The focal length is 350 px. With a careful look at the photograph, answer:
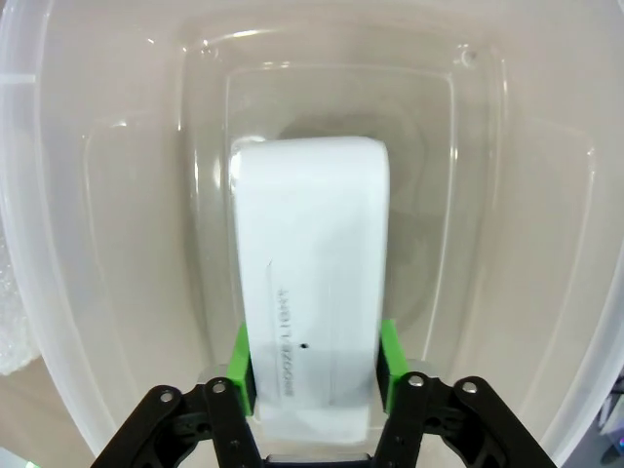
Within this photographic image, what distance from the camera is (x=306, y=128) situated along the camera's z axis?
16.9 centimetres

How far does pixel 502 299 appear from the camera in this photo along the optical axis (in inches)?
6.90

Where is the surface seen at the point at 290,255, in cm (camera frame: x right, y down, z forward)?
(-0.7, 0.5, 10.2)

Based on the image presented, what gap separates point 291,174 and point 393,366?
0.225 feet

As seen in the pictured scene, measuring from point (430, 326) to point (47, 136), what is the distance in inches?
8.30

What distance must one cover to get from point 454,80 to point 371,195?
10.4 centimetres

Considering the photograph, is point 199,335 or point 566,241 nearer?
point 566,241

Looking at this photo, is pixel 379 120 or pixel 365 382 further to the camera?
pixel 379 120

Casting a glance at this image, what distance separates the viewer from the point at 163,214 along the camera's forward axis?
0.186 meters

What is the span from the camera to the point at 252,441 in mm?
82

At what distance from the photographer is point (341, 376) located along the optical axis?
114mm

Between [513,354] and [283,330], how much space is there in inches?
5.21

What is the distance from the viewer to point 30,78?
7.4 centimetres

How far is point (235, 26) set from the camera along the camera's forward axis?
0.151 metres

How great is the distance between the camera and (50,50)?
0.257ft

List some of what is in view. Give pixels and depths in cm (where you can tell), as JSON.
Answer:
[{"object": "clear plastic tub", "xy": [546, 244]}, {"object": "bare clock", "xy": [309, 283], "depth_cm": 10.5}]

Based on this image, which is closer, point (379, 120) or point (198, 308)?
point (379, 120)

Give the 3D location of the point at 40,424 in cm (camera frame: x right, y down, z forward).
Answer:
(-32.4, 21.9, 28.9)
